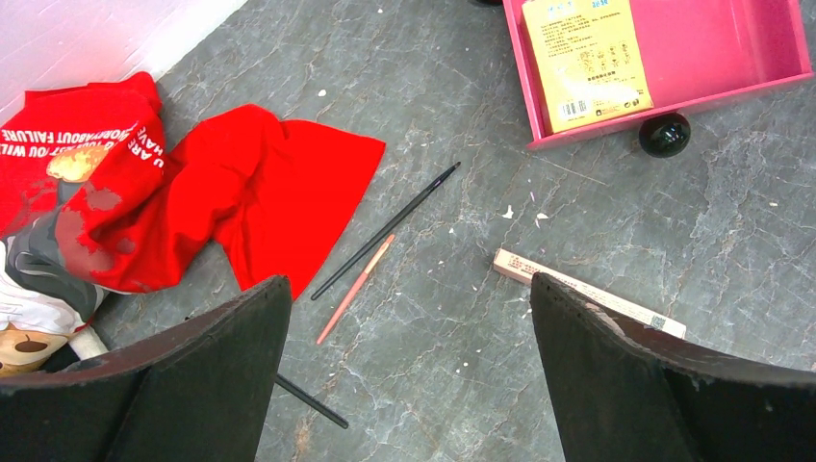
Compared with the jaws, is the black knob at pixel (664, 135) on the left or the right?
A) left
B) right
B) right
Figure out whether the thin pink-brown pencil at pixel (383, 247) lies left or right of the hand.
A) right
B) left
B) left
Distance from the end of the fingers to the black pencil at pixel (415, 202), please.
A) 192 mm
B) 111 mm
A) 192 mm
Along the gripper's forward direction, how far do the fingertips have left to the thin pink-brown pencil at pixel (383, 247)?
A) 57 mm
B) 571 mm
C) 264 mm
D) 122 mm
D) 122 mm
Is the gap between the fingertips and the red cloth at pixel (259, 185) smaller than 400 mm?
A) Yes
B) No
A) Yes
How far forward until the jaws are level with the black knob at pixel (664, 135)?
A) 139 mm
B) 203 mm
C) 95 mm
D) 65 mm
A) 139 mm
